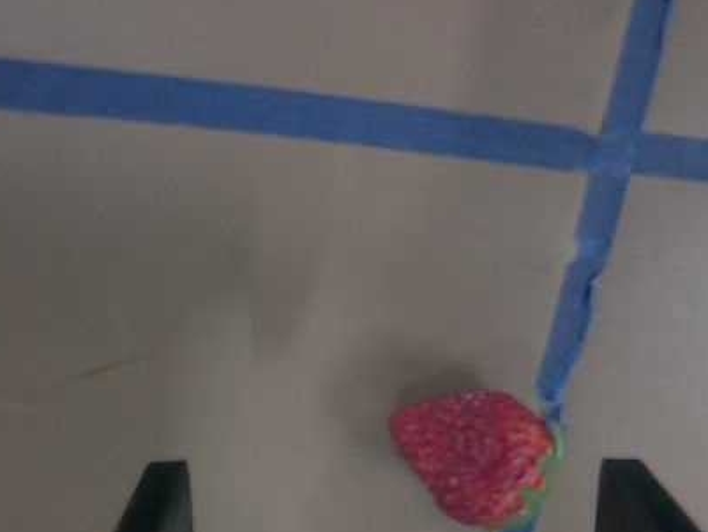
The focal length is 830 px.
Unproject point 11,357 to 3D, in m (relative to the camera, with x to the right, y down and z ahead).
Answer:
(-0.076, 0.020, 0.181)

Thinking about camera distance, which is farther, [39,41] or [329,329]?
[329,329]

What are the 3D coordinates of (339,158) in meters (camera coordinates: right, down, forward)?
(-0.003, -0.023, 0.180)

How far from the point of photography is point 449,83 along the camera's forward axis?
17.9cm

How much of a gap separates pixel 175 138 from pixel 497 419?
93 millimetres

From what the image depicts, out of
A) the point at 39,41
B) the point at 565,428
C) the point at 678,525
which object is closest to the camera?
the point at 678,525

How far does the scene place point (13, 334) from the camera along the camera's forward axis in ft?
0.590

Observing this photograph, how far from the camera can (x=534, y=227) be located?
0.193m

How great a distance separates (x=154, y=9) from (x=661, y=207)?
0.399 ft

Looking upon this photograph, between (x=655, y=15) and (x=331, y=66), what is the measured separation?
7.1cm

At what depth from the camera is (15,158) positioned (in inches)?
6.66

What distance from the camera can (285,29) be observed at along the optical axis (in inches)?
6.70

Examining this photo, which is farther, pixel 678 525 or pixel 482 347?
pixel 482 347

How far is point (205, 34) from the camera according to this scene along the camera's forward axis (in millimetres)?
168

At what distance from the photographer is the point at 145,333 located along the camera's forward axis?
0.185 metres

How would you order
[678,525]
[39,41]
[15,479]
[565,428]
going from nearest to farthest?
[678,525]
[39,41]
[15,479]
[565,428]

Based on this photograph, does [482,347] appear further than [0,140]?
Yes

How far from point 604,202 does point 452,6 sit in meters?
0.057

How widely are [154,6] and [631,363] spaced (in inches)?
5.50

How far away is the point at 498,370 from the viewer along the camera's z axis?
0.665ft

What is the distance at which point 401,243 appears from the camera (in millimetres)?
188

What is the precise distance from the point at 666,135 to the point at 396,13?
6.9 centimetres

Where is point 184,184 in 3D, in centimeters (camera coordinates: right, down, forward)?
(-3.6, -1.7, 17.6)
